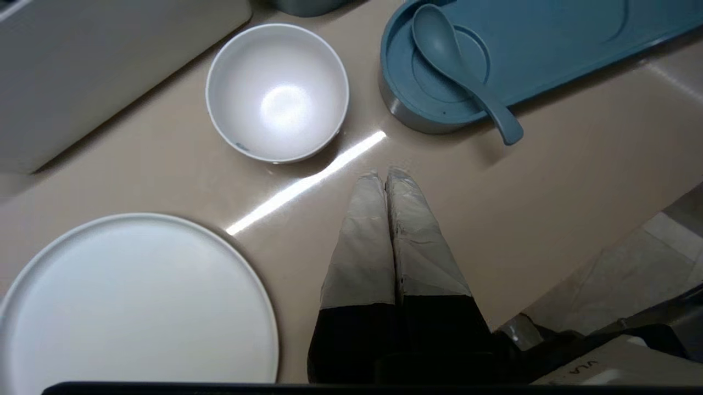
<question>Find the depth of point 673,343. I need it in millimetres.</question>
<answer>408</answer>
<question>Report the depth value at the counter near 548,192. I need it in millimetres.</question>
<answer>364</answer>
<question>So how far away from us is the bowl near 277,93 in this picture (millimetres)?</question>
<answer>338</answer>
